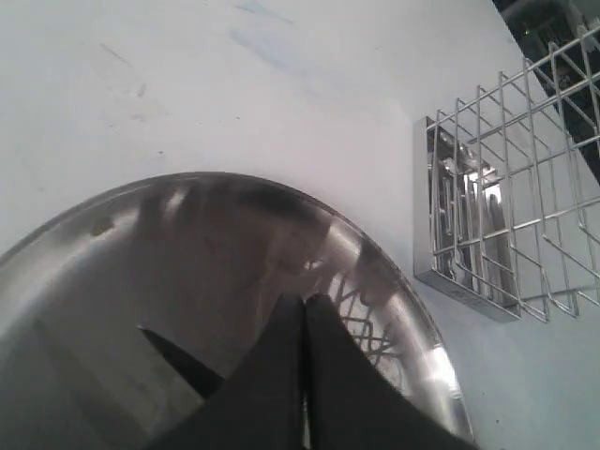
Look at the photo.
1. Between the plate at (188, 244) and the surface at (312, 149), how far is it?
I'd say 12.3 centimeters.
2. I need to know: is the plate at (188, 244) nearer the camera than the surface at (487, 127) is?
Yes
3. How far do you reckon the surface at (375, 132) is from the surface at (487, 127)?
Looks like 19.6 centimeters.
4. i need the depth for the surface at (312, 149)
It's 31.8 centimeters away.
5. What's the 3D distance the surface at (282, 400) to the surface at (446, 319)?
That's roughly 28.0 centimeters.
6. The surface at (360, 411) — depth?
Approximately 6.8 centimeters.
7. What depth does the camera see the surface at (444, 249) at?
The surface at (444, 249) sits about 32.4 centimeters away.
